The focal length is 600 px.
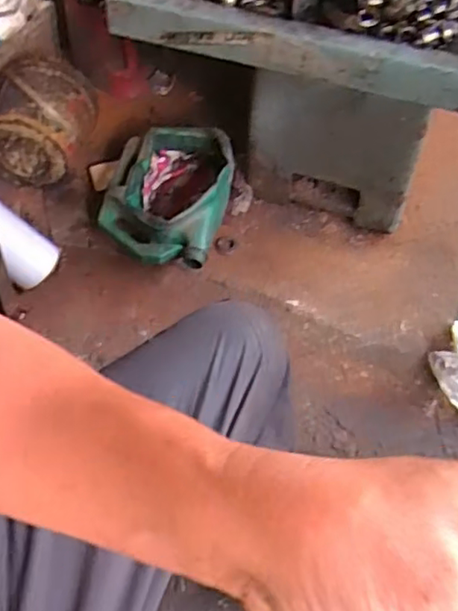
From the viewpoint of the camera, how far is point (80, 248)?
117.3 cm

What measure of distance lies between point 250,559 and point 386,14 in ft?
1.774

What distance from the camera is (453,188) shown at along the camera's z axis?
4.157 ft

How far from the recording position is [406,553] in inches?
6.61

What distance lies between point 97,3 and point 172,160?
432 mm

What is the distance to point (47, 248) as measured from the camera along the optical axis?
1109 millimetres

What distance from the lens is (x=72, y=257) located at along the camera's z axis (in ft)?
3.849

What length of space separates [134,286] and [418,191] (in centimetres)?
63.6

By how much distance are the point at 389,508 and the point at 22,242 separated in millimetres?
1017

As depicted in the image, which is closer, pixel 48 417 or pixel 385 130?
pixel 48 417

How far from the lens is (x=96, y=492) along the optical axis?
0.225 m

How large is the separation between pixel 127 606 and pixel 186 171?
3.061ft

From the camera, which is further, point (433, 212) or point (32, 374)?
point (433, 212)

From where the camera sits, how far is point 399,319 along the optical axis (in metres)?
1.073

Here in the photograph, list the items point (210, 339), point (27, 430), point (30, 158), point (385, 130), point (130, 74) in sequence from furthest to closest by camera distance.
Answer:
1. point (130, 74)
2. point (30, 158)
3. point (385, 130)
4. point (210, 339)
5. point (27, 430)

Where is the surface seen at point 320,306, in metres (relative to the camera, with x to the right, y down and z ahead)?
(0.168, 0.000, 1.095)

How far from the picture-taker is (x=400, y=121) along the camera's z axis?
96.8 centimetres

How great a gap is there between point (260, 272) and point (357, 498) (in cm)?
97.4

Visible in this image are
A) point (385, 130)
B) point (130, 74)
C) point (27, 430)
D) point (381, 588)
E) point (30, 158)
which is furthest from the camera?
point (130, 74)

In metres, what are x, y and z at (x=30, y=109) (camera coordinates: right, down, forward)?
(-0.377, -0.376, 1.127)

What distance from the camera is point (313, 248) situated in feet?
3.886

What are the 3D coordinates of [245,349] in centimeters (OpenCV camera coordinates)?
(1.4, 3.6, 51.8)
